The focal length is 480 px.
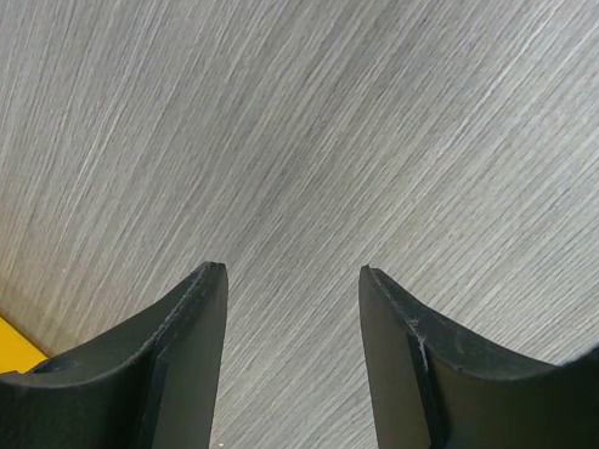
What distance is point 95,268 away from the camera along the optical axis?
12.64 inches

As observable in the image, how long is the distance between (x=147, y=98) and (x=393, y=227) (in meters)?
0.153

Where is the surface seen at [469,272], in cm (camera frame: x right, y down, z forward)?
(8.5, 2.4, 23.9)

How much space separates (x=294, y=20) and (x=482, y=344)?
0.622 feet

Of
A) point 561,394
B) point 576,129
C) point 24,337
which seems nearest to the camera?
point 561,394

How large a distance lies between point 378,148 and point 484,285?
0.285 feet

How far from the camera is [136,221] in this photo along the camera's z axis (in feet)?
0.974

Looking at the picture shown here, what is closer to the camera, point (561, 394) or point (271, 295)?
point (561, 394)

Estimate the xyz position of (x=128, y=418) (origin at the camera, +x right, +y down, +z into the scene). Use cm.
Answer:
(-2.3, 2.6, 6.4)

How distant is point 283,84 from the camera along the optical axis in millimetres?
239

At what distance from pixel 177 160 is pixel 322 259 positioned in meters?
0.100

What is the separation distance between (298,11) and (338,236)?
114 millimetres

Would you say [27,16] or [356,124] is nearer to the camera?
[356,124]

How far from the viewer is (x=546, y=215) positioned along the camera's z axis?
218 mm

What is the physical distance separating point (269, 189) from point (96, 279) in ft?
0.485

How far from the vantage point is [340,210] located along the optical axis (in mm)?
250

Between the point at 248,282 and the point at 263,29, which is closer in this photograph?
the point at 263,29

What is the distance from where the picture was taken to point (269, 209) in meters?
0.264

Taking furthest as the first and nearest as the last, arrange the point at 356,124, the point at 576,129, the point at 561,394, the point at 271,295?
the point at 271,295 → the point at 356,124 → the point at 576,129 → the point at 561,394

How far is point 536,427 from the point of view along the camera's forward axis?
0.047 metres

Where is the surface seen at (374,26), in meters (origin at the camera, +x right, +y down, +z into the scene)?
(0.035, -0.091, 0.216)

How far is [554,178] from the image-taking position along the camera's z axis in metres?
0.212

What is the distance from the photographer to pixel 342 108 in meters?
0.233
